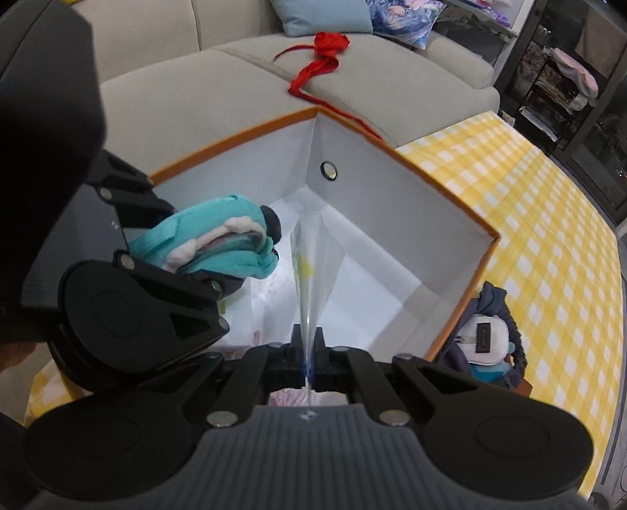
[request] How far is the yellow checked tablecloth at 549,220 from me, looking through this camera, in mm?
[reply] About 447 millimeters.
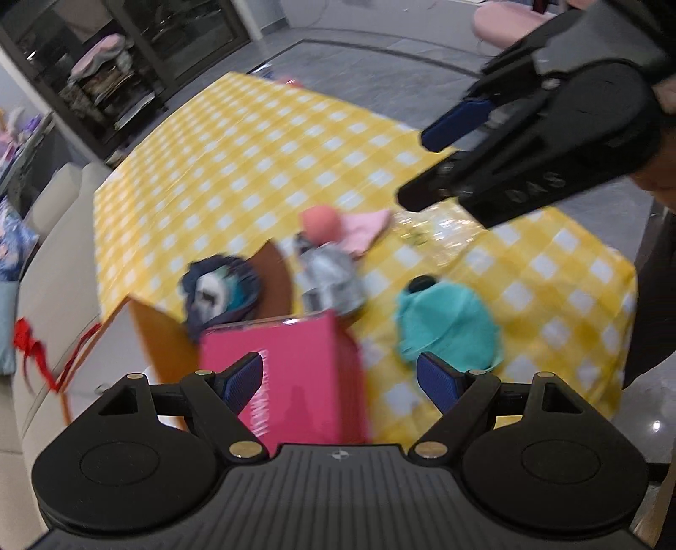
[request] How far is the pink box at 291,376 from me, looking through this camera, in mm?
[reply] About 225 millimeters.
